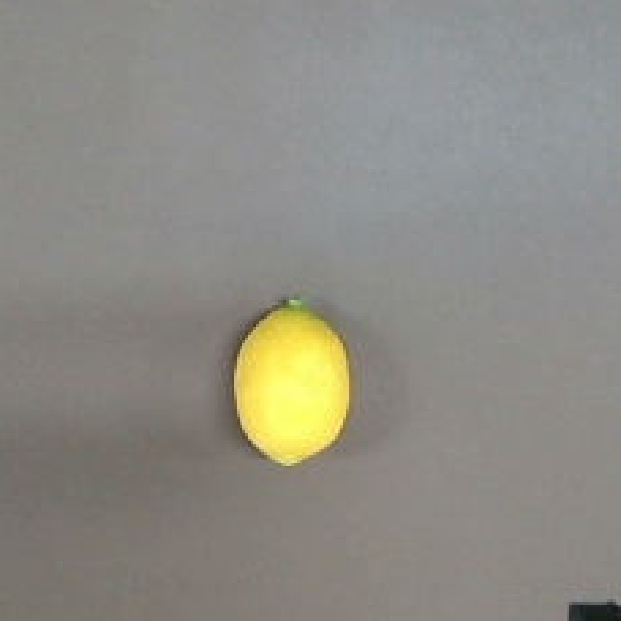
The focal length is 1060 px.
To grasp the yellow fruit at pixel column 290, row 371, what opening width is needed in inches? A rough figure will do. Number only.
=> 3
Looking at this photo, what's the depth of the yellow fruit at pixel column 290, row 371 in inches? A rough figure will do. Number only.
=> 23
